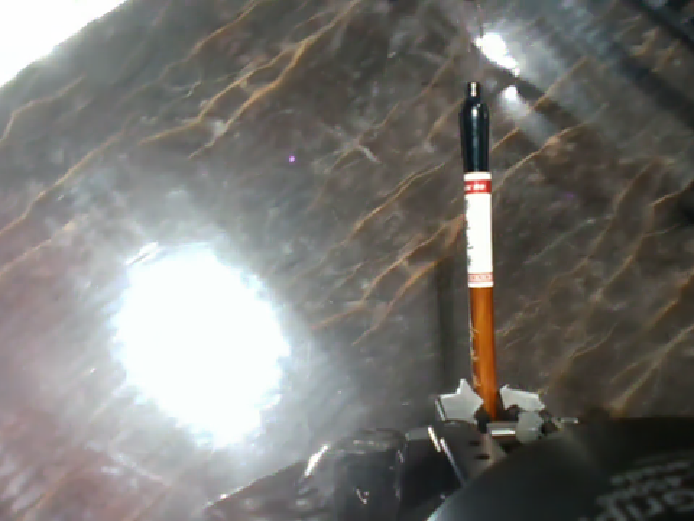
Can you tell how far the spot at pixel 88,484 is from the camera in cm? 35.6
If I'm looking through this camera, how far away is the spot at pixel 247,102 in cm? 40.3
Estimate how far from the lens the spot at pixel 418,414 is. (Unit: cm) 37.9
